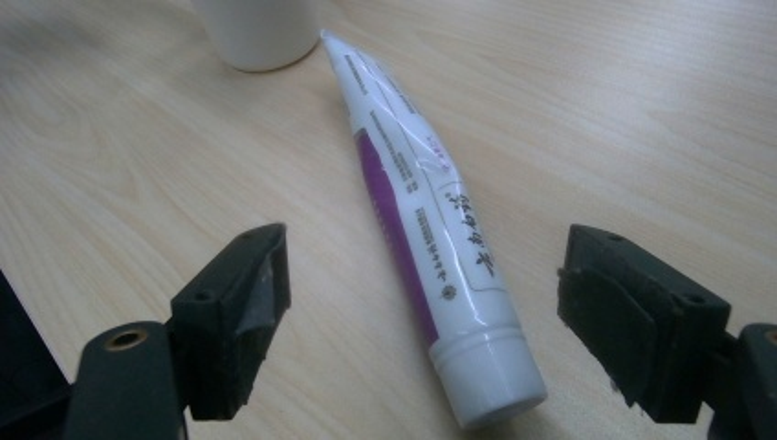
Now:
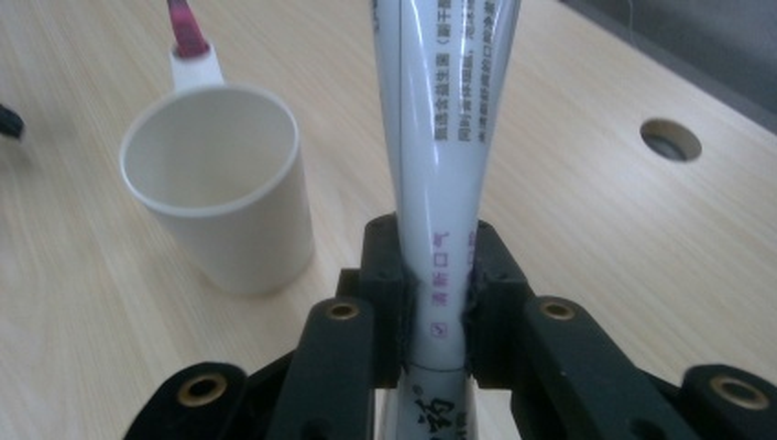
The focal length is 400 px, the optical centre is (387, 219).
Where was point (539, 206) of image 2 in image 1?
out of view
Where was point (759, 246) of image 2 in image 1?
out of view
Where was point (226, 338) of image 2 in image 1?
[260, 103]
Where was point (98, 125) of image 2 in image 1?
[101, 24]
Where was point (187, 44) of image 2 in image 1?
out of view
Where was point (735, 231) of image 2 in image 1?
out of view
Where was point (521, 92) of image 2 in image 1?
out of view
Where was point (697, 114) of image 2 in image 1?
out of view
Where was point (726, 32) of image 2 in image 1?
out of view
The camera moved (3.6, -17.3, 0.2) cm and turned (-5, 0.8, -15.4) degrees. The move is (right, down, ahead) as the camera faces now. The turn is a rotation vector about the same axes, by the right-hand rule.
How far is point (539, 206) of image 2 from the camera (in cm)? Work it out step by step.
Same point in image 1: out of view, so can't triangulate
Depth ≈ 28.1 cm
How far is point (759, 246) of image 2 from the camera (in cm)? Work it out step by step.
Same point in image 1: out of view, so can't triangulate
Depth ≈ 27.2 cm
